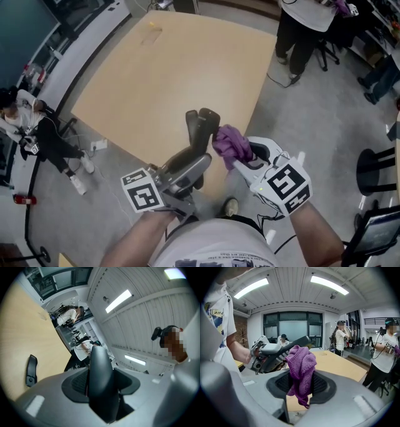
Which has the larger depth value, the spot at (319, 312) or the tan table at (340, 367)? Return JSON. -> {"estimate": "spot at (319, 312)"}
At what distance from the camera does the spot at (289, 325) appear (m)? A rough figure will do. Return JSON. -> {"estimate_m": 2.3}
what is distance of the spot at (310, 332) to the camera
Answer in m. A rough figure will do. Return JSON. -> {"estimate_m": 2.6}
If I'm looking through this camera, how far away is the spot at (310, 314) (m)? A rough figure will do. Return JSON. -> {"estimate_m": 2.4}
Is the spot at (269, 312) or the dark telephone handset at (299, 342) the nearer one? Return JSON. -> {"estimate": "dark telephone handset at (299, 342)"}
